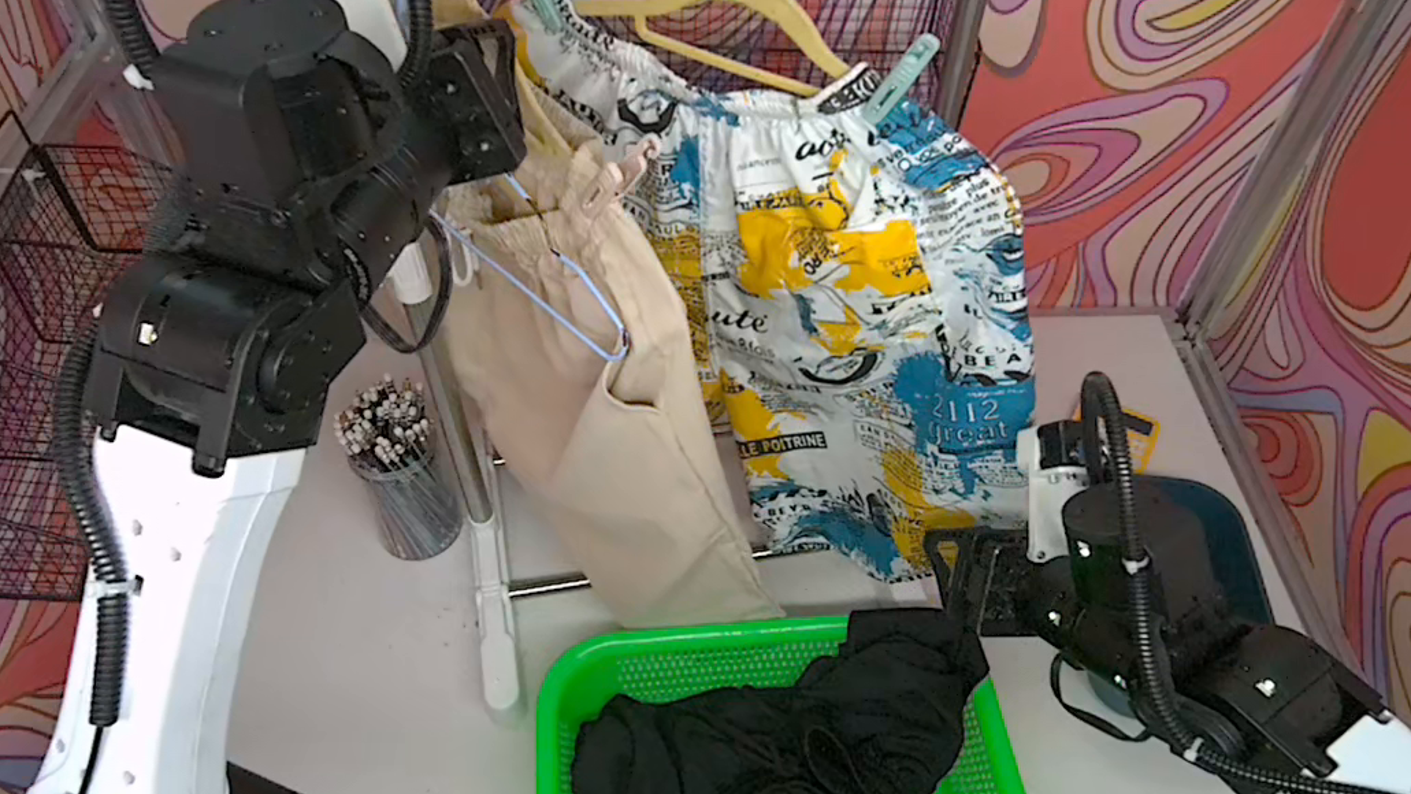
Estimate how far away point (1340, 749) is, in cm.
48.6
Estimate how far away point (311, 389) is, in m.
0.39
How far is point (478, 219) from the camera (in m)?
0.65
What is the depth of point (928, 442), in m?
0.77
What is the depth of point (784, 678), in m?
0.89
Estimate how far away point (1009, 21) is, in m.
0.98
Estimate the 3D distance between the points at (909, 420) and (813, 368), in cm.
8.7
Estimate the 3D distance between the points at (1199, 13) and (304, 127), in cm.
92.7
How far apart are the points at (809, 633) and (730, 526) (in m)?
0.19
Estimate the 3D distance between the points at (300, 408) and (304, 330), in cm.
3.3
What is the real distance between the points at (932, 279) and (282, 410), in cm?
44.3
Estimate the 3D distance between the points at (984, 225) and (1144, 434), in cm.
58.1
